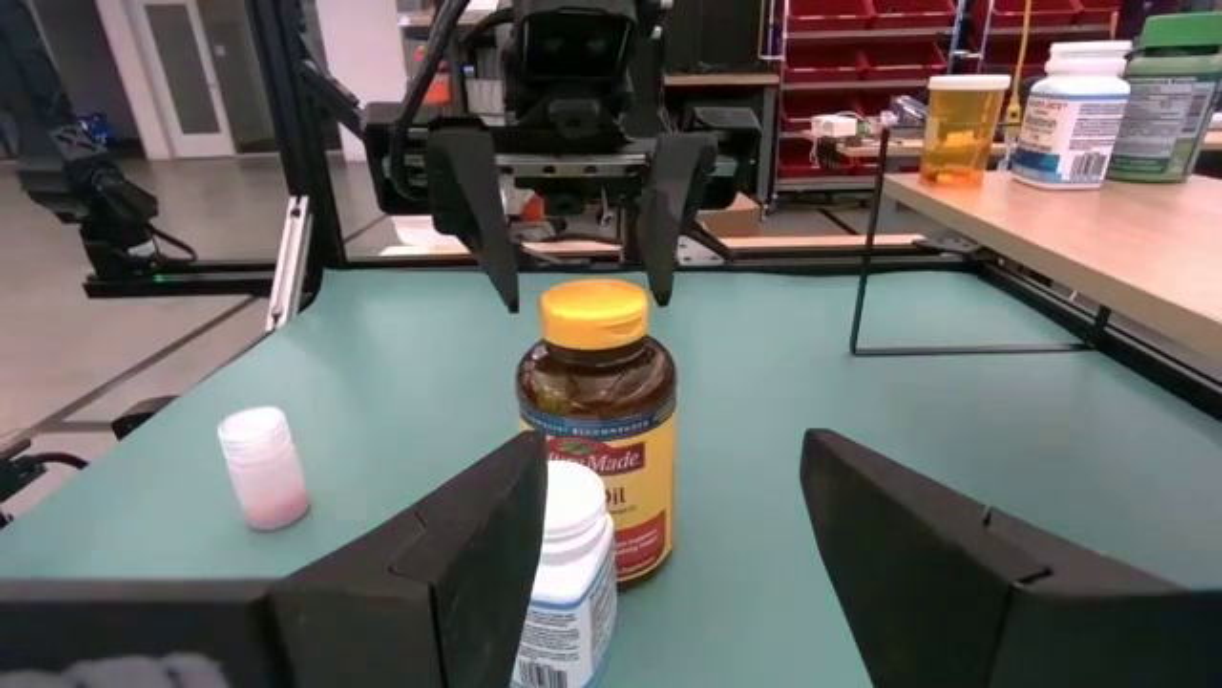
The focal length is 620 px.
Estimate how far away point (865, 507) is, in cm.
8.3
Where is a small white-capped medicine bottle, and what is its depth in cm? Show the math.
Pixel: (256, 438)
Endpoints: (246, 409), (281, 526)
Span in the image = √((281 - 246)² + (526 - 409)²) = 122 px
Actual span ≈ 6.6 cm
Depth = focal length × actual span / span in the image = 620 × 6.6 / 122 = 33.5 cm
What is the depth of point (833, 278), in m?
0.66
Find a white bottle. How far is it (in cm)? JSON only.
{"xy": [1079, 98], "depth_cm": 34.4}
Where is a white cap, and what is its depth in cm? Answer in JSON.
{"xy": [957, 83], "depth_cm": 37.8}
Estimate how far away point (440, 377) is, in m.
0.48
